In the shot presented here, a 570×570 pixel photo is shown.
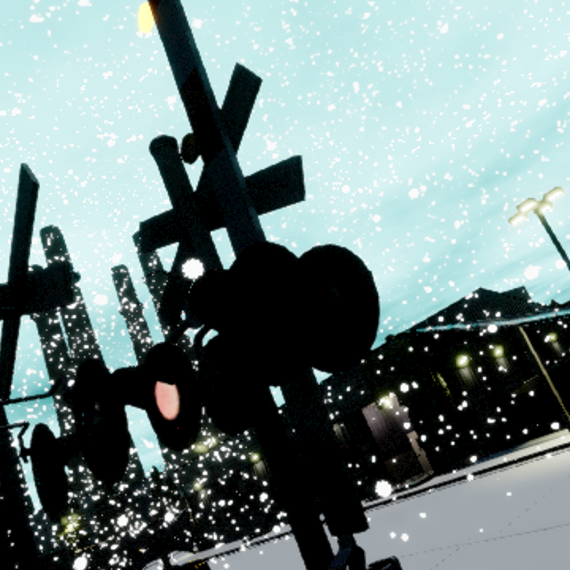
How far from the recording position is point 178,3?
3628 millimetres

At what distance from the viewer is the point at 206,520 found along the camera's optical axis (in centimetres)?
4387

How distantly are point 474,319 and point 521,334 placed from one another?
11000 millimetres

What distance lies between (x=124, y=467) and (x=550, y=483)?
1561 centimetres

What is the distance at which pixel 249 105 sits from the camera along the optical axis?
3275mm

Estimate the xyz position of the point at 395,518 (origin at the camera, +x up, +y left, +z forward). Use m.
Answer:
(-9.69, -4.52, 19.83)

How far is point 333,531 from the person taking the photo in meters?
2.65

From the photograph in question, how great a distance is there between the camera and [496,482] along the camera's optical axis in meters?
18.7

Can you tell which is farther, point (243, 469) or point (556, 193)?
point (243, 469)

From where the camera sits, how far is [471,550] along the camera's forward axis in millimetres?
9762

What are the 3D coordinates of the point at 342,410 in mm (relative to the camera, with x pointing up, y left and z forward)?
(-8240, -3702, 31773)

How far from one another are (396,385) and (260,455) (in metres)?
14.5

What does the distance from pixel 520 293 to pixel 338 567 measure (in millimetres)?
44562

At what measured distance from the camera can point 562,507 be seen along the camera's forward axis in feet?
37.0

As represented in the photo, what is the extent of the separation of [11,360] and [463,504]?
674 inches

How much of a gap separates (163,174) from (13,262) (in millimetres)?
1156

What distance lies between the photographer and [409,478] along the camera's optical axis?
2957 cm

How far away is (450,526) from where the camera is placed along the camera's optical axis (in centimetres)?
1409

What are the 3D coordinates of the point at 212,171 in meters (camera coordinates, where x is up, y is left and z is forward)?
(0.70, 0.46, 3.36)
